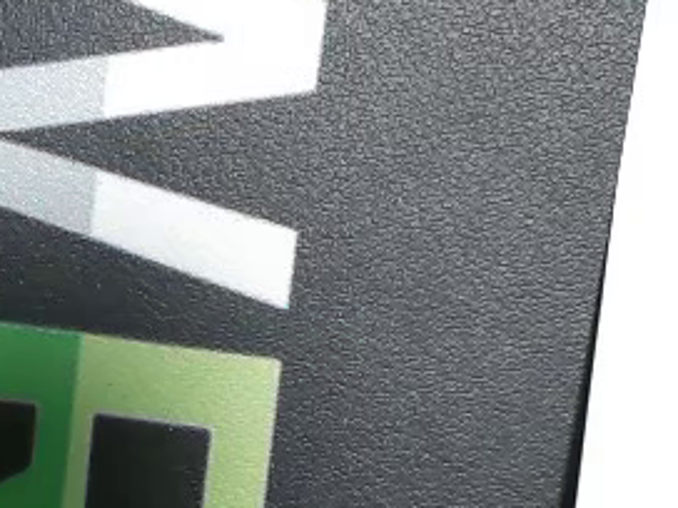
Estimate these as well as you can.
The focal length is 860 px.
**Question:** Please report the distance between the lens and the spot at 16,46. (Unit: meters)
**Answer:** 0.105 meters.

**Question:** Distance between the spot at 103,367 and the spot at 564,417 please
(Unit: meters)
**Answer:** 0.062 meters.

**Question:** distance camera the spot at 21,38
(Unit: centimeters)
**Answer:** 10.5 centimeters.

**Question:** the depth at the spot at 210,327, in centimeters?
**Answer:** 11.3 centimeters.

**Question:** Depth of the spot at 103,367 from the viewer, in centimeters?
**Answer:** 11.2 centimeters.

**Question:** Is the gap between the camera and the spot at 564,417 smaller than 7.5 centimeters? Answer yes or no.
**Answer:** No.

